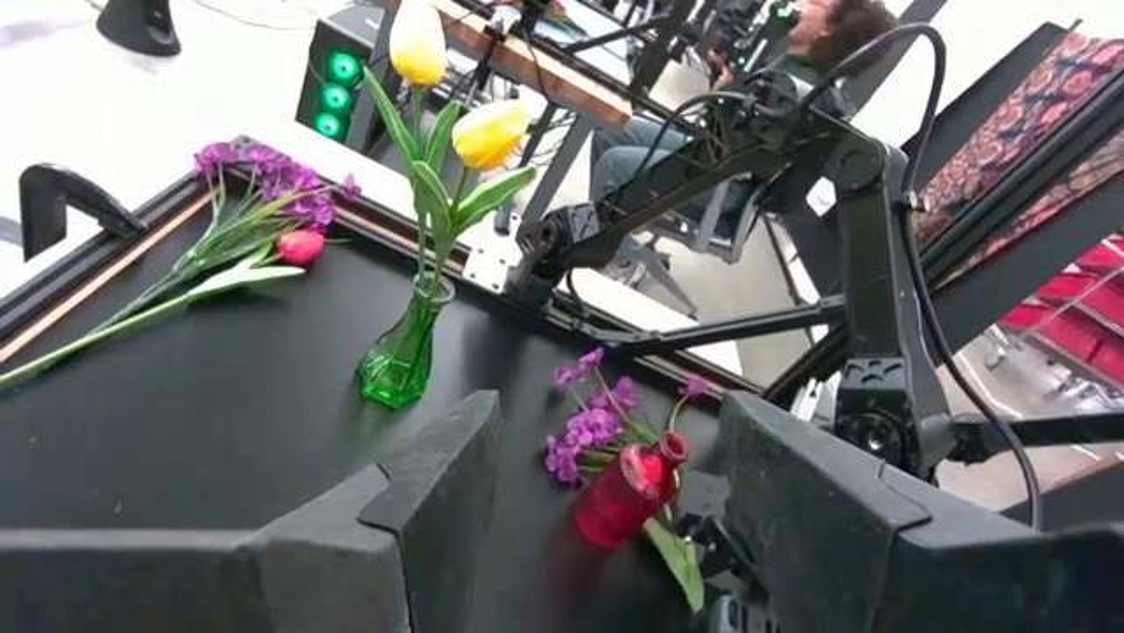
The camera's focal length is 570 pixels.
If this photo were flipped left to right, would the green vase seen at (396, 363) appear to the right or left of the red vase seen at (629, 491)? right
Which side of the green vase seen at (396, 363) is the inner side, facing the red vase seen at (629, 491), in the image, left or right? right
